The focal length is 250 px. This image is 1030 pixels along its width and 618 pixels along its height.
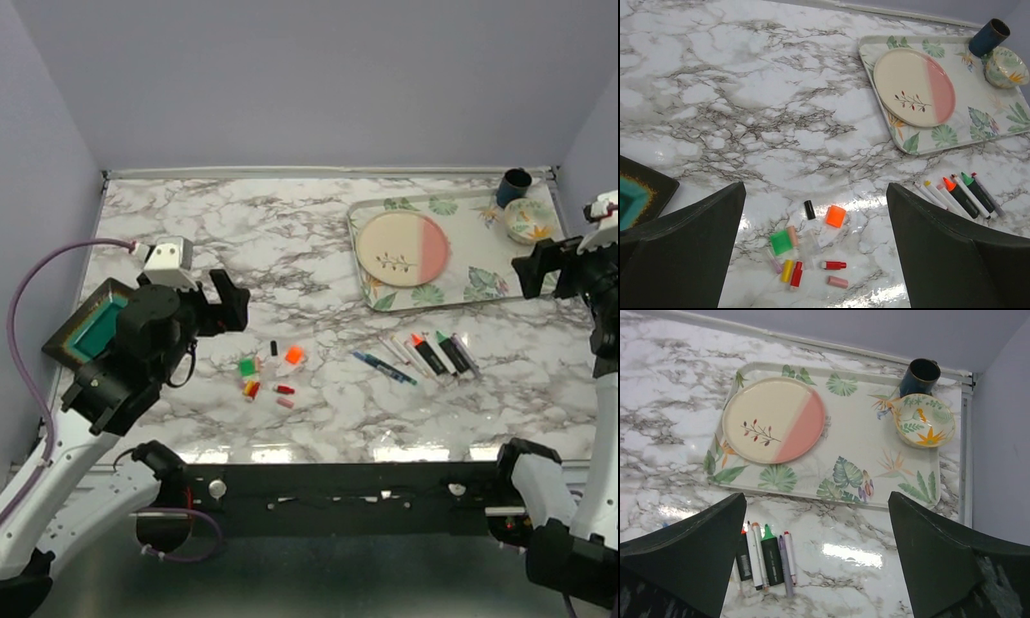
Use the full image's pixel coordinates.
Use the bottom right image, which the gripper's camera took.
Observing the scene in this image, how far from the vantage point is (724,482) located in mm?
470

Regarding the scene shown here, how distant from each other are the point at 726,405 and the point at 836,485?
287 millimetres

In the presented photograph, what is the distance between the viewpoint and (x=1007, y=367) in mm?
519

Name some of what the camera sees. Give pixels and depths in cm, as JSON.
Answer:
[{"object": "cream-and-pink plate", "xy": [774, 421], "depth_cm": 51.6}, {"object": "floral bowl", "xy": [924, 421], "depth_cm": 52.5}, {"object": "dark mug", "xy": [921, 376], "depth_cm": 52.9}]

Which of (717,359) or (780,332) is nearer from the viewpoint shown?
(717,359)

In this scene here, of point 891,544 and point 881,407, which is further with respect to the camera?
point 881,407

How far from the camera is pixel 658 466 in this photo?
483 millimetres

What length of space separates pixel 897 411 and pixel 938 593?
1.473ft

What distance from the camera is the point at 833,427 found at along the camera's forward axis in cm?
52.5

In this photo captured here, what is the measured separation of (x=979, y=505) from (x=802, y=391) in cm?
43.5

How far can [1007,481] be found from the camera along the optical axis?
43.8 cm

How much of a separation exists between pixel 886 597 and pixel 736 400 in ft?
1.557

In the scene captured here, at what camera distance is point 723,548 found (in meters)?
0.118

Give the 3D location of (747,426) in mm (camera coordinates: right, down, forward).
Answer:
(-162, -79, 512)

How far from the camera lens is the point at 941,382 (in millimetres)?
599

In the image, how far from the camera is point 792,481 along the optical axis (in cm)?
47.5

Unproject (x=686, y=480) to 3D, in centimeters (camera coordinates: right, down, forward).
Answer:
(-26.7, 2.7, 47.5)

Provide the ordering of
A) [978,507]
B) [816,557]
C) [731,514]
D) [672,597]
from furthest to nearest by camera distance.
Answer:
[978,507], [816,557], [731,514], [672,597]
